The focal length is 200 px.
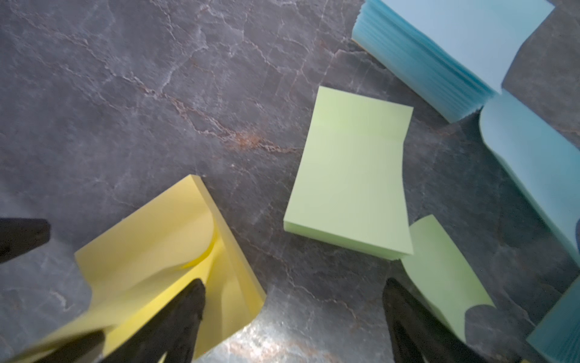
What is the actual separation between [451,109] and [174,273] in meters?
0.167

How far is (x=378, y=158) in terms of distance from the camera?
0.104 m

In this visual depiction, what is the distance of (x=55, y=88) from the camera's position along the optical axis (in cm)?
13.0

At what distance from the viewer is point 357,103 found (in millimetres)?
110

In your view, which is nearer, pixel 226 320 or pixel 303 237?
pixel 226 320

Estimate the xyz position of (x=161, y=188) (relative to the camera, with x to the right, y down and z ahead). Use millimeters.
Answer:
(-79, 7, 123)

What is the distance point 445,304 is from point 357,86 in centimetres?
12.4

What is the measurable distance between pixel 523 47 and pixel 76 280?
296mm

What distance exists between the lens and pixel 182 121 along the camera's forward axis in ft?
0.410

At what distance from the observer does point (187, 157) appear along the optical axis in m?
0.123

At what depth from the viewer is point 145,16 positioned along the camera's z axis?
5.17 inches

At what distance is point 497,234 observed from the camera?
113 mm

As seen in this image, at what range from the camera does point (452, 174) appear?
0.381ft

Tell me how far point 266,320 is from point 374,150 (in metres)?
0.106

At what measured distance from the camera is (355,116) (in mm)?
110

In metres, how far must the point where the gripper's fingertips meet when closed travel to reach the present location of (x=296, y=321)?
0.032

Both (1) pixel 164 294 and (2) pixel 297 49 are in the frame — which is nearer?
(1) pixel 164 294

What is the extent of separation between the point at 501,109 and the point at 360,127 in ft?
0.272

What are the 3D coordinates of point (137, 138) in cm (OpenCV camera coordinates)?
(-9.5, -2.2, 12.5)

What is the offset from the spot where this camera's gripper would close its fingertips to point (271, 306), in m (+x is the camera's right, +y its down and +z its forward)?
(-0.012, 0.018, 0.020)

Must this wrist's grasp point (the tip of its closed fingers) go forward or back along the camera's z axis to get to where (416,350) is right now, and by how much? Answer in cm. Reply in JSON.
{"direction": "back", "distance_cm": 1.7}

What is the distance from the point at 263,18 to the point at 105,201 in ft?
0.471

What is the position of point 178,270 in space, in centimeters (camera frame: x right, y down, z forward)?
(-5.7, 4.5, 10.3)

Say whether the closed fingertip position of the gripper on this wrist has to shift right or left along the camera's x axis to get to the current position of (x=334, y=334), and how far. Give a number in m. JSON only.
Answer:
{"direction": "right", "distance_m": 0.023}
